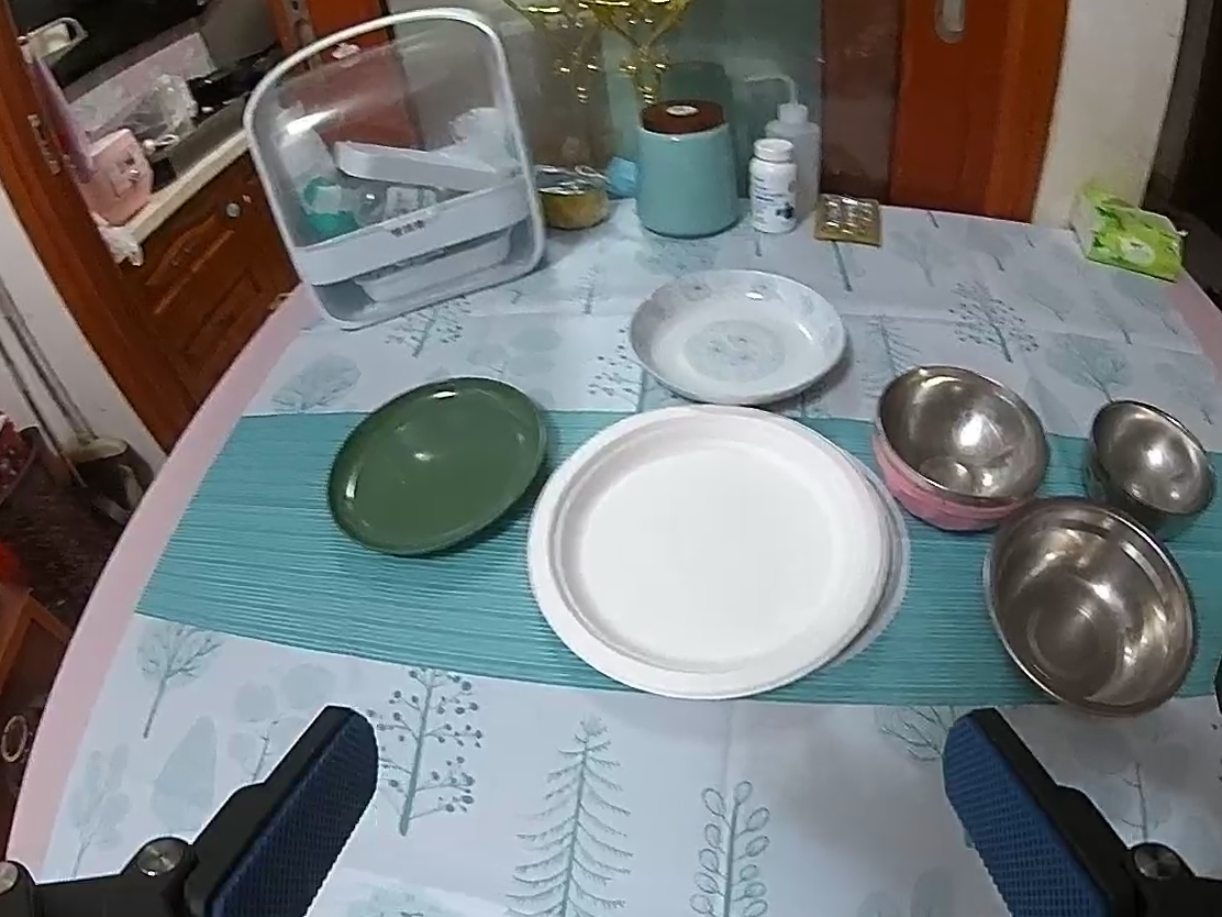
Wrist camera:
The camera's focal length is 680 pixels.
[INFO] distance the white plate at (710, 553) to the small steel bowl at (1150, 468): 34.0cm
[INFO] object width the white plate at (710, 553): 23.3cm
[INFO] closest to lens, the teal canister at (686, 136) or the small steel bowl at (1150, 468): the small steel bowl
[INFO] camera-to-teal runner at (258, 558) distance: 47.0cm
